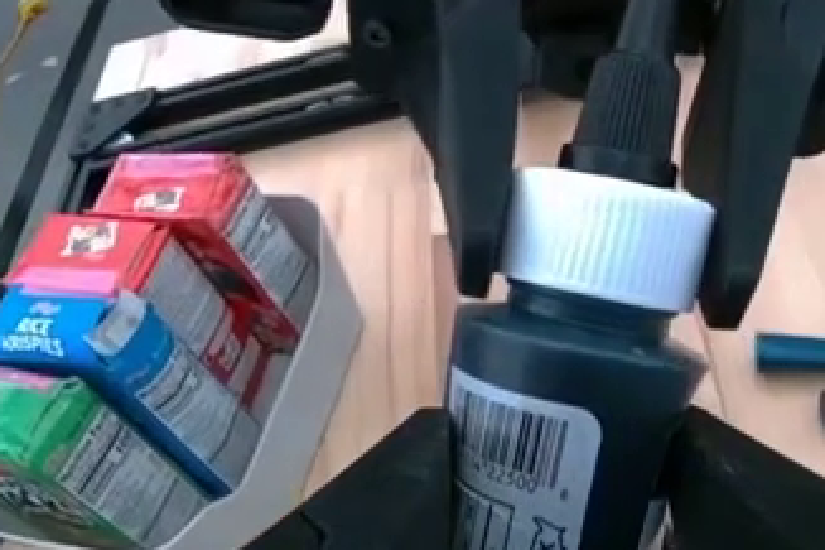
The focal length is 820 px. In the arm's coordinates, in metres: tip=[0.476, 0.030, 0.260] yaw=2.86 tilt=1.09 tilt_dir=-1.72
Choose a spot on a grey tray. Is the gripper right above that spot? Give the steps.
Grey tray: at (316, 341)
Spot straight below the gripper: (564, 453)
Gap right in the image ~ -0.151 m
Gap up in the image ~ 0.206 m
Image right, in the arm's axes = (cos(yaw), sin(yaw)) = (cos(2.86), sin(2.86)) = (-0.961, 0.278)
Image up, in the arm's axes = (-sin(yaw), cos(yaw)) = (-0.278, -0.961)
Move = gap right * image right + gap up * image up = -0.151 * (-0.961, 0.278) + 0.206 * (-0.278, -0.961) = (0.088, -0.240) m
Goal = tip + move = (0.476, 0.030) + (0.088, -0.240) = (0.564, -0.210) m
Distance to move = sqrt(0.088**2 + (-0.240)**2) = 0.256 m
Lined up (within 0.02 m)? 0.256 >= 0.02, so no
